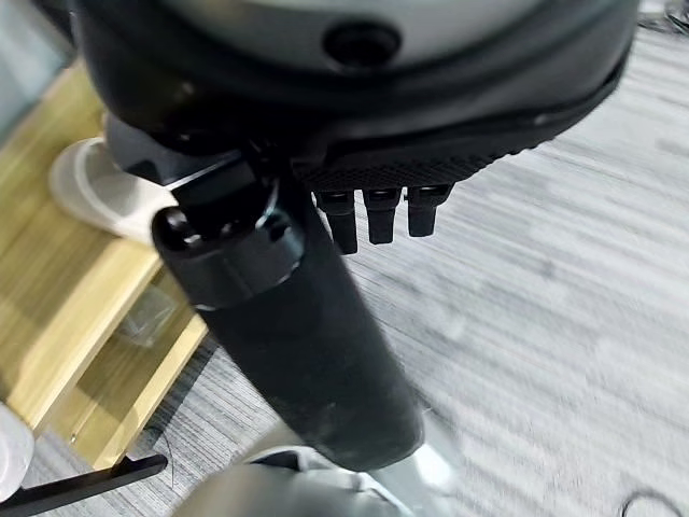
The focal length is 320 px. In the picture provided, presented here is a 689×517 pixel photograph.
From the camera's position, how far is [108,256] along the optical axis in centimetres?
41.5

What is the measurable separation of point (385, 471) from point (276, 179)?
140 mm

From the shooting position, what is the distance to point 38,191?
435mm

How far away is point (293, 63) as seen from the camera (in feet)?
0.138

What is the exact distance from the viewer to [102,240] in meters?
0.424

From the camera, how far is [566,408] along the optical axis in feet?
1.758

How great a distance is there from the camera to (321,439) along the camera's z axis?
3.26 inches

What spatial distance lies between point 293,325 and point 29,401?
0.479 metres

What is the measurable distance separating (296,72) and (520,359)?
650 mm

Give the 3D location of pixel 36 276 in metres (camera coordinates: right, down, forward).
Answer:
(-0.400, 0.010, 0.423)

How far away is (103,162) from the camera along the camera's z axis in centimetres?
38.6

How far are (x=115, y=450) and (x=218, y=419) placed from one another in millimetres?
165

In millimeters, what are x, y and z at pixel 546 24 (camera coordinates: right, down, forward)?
(25, -30, 40)

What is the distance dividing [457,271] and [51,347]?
2.089 ft

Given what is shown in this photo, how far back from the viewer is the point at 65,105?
0.419 meters

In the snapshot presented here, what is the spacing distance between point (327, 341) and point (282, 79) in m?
0.046

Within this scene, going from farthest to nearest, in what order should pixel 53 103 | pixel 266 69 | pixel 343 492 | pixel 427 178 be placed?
pixel 53 103, pixel 343 492, pixel 427 178, pixel 266 69

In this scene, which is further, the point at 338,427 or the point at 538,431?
the point at 538,431

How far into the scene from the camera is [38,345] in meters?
0.391

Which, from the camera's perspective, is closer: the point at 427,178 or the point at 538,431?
the point at 427,178

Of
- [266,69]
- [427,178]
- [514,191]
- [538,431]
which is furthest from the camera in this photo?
[514,191]

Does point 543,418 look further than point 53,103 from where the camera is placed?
Yes

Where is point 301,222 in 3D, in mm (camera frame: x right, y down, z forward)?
(-7, -8, 59)
